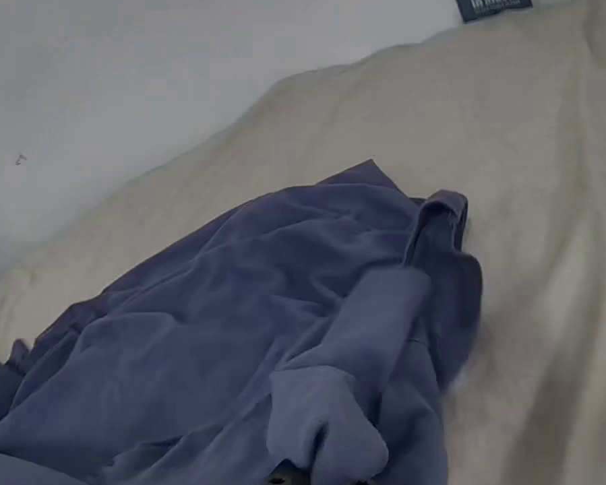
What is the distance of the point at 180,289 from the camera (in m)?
0.32

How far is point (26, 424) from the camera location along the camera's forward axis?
0.27m

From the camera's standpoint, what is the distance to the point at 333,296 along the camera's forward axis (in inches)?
9.47

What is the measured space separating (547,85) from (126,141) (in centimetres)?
92.8

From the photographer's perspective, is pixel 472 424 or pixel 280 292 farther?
pixel 280 292

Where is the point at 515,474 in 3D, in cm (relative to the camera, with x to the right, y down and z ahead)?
(9.8, 10.4, 13.5)

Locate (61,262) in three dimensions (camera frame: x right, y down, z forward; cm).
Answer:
(-52.2, 2.8, 72.5)

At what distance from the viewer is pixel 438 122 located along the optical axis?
1.280ft

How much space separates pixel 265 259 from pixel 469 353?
0.16m

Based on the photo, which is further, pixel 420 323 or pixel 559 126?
pixel 559 126

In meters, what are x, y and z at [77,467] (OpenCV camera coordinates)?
(-0.180, 0.169, 0.230)

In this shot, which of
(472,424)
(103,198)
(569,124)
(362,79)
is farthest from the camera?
(103,198)

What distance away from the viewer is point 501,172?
28.3 centimetres

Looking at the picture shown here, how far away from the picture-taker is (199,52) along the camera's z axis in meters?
0.79

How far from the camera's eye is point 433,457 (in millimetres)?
132

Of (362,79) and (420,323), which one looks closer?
(420,323)

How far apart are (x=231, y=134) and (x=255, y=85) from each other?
0.21 m

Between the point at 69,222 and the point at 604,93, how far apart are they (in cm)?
131.1

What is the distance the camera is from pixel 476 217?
0.854ft

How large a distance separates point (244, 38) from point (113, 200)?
483 millimetres

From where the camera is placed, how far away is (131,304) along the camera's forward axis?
34.1 centimetres

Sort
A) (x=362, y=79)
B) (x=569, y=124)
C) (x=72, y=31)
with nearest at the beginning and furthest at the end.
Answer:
(x=569, y=124)
(x=362, y=79)
(x=72, y=31)

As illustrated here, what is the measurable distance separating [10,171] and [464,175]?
1.25m
